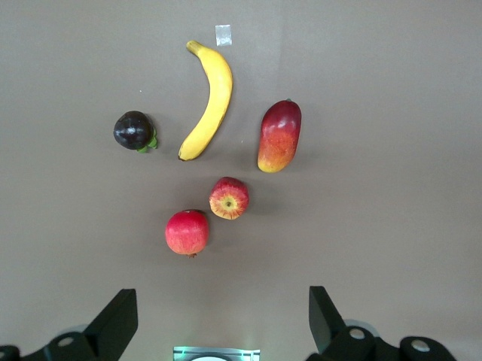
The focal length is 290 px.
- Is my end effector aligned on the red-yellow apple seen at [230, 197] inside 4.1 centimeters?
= yes
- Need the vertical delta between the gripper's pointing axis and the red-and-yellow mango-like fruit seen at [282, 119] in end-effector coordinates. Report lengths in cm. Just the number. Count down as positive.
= -13.4
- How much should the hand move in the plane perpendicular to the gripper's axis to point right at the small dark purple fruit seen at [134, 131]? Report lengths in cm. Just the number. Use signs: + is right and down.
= -16.1, -11.7
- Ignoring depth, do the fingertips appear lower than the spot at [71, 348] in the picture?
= no
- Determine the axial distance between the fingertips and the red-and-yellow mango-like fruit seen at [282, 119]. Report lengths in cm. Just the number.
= 29.4
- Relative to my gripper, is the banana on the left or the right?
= left
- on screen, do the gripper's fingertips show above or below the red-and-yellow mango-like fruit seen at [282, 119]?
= below
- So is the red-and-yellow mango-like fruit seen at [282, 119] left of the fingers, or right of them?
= right
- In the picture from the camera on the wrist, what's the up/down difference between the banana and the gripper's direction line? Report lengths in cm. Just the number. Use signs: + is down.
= -21.1
